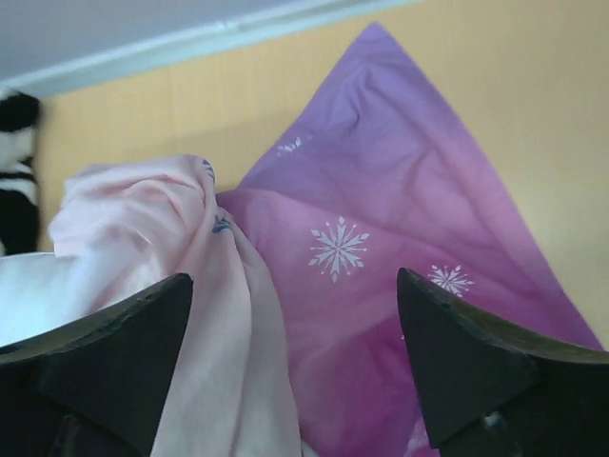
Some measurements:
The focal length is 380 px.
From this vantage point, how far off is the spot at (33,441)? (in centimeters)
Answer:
6.7 cm
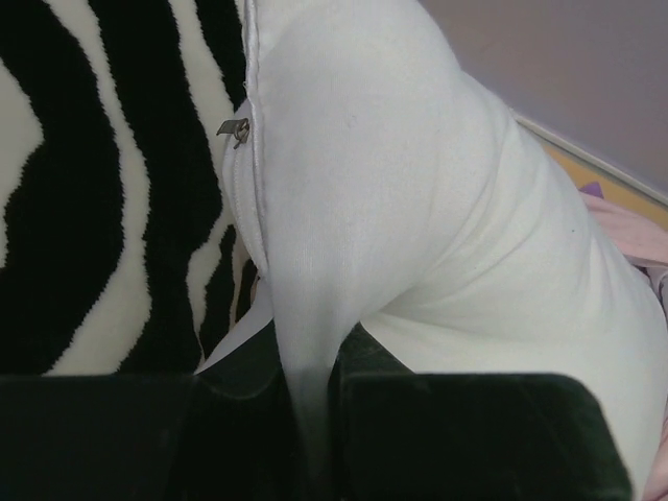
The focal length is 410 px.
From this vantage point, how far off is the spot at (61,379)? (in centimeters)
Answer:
3.4 cm
